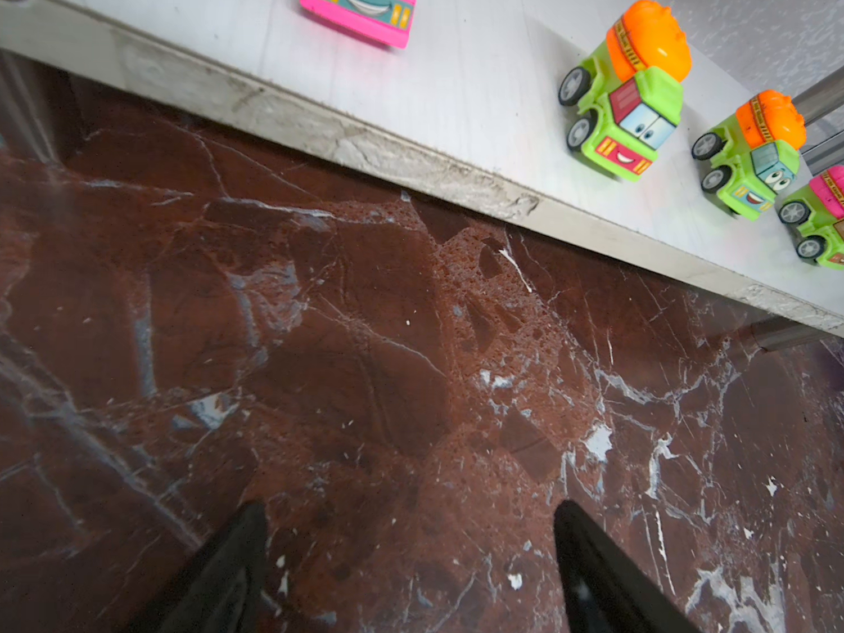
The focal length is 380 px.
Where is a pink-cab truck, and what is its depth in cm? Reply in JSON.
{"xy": [366, 1], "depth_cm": 9.7}
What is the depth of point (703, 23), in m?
0.42
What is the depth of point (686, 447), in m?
0.22
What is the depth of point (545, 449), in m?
0.17
